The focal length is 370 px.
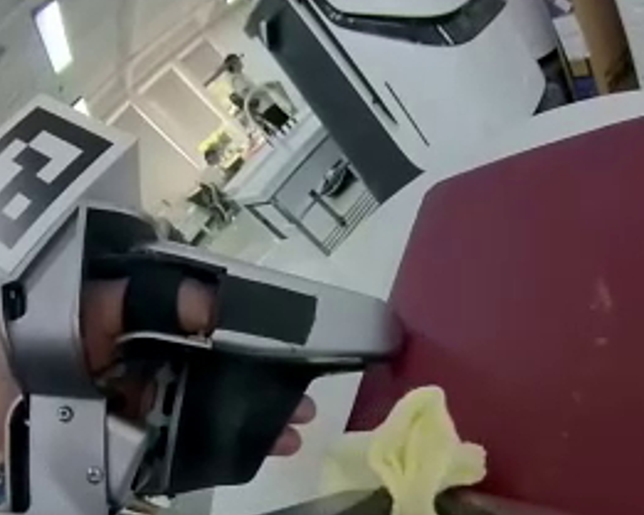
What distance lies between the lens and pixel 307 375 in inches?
6.55

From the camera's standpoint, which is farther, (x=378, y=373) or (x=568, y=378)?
(x=378, y=373)

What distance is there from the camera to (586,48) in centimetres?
109.8

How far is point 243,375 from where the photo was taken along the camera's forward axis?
0.16 meters

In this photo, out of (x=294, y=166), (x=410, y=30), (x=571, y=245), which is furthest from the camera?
(x=294, y=166)

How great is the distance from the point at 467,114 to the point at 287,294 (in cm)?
106.9

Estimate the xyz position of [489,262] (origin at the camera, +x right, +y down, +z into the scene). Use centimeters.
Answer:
(7.2, 0.1, 15.0)

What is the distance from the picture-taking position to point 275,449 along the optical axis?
167 millimetres

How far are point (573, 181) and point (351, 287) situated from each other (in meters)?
0.20

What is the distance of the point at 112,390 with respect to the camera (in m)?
0.13

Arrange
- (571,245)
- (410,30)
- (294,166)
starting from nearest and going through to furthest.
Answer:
(571,245), (410,30), (294,166)

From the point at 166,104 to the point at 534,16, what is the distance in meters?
5.24

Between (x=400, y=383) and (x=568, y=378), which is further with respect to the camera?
(x=400, y=383)

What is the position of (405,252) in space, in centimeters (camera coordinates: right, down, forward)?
(4.5, -0.3, 19.9)

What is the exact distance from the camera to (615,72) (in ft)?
3.84

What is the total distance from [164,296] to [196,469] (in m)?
0.09

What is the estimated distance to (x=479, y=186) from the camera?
19.3 cm

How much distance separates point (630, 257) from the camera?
0.336 ft

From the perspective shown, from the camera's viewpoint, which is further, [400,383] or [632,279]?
[400,383]

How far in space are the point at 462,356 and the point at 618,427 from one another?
6.3 centimetres

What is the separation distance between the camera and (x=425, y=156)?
117.1cm

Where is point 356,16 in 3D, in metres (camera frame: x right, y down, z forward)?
(0.067, -0.670, 0.962)

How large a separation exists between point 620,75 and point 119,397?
1857 millimetres
